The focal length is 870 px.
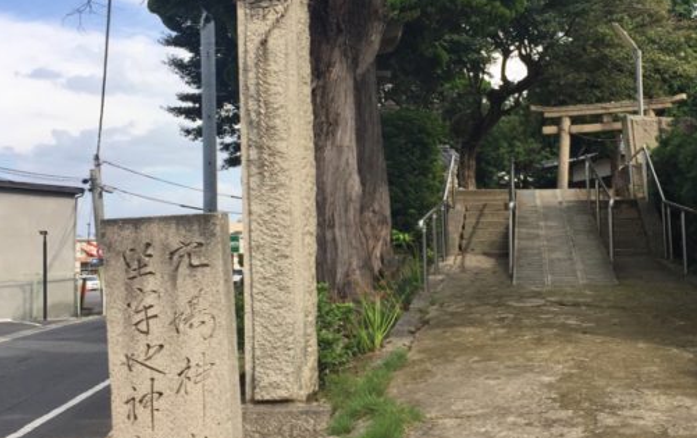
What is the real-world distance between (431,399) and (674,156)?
31.3 feet

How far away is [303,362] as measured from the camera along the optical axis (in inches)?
267

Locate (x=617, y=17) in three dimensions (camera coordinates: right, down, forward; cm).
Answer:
(846, -638, 2654)

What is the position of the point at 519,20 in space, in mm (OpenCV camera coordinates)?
(5363, -6254, 26740)

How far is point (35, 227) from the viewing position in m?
37.7

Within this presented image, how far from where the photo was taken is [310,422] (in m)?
6.65

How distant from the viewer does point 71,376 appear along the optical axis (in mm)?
14998

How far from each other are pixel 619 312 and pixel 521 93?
21.4m

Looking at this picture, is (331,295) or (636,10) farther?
(636,10)

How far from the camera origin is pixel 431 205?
16323mm

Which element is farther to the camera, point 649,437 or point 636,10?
point 636,10

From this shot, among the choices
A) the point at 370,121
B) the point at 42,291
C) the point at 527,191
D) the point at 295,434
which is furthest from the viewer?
the point at 42,291

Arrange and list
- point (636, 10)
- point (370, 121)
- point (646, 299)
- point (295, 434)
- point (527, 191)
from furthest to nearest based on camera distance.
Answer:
point (636, 10) > point (527, 191) > point (370, 121) > point (646, 299) > point (295, 434)

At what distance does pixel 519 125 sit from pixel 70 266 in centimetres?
2025

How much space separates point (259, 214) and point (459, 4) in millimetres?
11470

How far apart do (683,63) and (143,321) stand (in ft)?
85.9

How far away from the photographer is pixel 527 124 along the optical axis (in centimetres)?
3627

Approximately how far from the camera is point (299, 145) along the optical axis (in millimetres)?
6689

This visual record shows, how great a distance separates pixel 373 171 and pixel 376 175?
7 cm

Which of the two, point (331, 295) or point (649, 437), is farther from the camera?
point (331, 295)

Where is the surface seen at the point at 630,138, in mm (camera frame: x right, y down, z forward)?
(6096, -1739, 18222)

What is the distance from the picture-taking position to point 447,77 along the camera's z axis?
21427 mm

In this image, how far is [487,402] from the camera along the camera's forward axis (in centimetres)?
634
